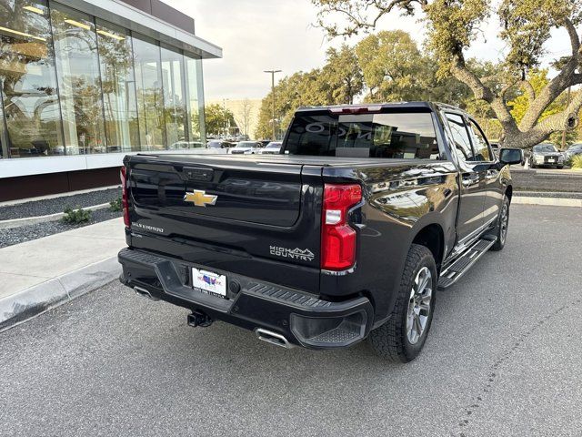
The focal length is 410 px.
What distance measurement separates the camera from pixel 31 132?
1108cm

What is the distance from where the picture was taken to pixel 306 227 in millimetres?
2303

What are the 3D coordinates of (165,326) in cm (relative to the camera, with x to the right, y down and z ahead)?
(-115, 98, 371)

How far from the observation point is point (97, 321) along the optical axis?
3832mm

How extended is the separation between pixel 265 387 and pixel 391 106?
2840 millimetres

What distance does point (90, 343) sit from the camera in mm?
3424

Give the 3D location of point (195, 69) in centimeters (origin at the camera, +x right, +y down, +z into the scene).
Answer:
(-431, -668, 1833)

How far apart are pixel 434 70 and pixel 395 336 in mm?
37166

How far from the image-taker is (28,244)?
600 cm

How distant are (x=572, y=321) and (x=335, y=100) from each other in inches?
1638

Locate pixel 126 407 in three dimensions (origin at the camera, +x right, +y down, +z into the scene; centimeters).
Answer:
(-104, 119, 258)

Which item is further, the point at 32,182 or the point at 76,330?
the point at 32,182

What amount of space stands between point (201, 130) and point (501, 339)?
17500 millimetres

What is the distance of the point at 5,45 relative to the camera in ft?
35.0

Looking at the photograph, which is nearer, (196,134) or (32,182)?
(32,182)

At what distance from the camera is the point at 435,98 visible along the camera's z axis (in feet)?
122

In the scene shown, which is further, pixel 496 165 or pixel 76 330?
pixel 496 165

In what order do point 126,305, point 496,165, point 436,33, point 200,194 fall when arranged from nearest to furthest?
point 200,194 < point 126,305 < point 496,165 < point 436,33

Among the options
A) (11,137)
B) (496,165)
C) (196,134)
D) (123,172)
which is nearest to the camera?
(123,172)

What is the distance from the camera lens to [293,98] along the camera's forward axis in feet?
177

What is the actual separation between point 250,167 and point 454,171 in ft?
6.78

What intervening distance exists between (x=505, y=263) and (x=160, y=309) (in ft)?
14.7

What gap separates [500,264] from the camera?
5520 millimetres
